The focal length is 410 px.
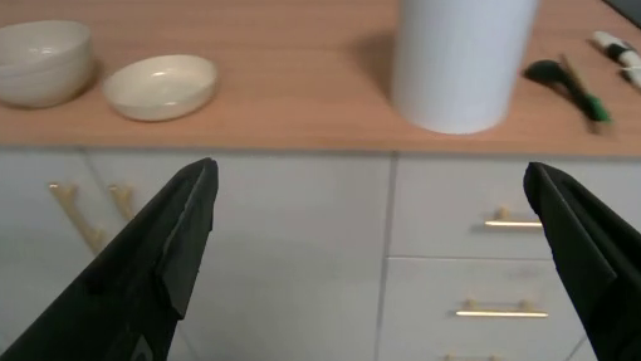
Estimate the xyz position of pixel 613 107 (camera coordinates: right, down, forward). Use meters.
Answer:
(0.358, -0.089, 0.480)

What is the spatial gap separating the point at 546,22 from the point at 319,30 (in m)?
0.386

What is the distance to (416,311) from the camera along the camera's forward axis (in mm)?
706

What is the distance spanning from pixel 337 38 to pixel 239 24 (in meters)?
0.178

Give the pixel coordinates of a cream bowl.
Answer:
(25,61)

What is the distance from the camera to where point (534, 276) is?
617mm

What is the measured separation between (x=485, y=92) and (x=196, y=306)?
60.9 centimetres

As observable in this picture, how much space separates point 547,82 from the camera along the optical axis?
1.707 ft

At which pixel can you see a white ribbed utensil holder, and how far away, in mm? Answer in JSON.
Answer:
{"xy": [465, 34], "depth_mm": 372}

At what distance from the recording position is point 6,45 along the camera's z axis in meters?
0.552

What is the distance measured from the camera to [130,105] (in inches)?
18.34

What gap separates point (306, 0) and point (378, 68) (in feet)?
1.067

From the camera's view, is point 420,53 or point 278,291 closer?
point 420,53

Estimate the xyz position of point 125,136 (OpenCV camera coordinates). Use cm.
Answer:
(-21.3, -4.8, 46.2)

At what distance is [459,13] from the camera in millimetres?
362

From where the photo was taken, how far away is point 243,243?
608mm

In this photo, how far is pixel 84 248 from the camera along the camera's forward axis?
0.645 meters

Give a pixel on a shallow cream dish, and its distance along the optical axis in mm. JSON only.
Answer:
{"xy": [160, 86], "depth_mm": 547}
